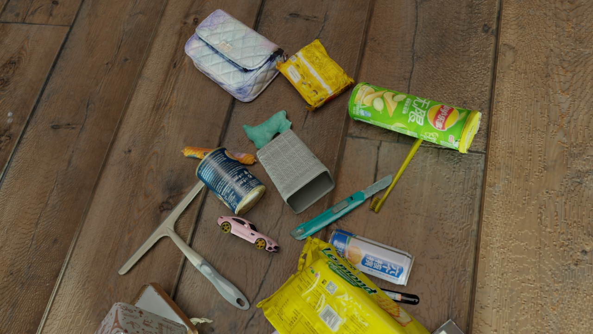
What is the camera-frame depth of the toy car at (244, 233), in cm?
75.0
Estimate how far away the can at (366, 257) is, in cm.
69.1
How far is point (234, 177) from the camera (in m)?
0.74
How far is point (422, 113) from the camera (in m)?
0.70
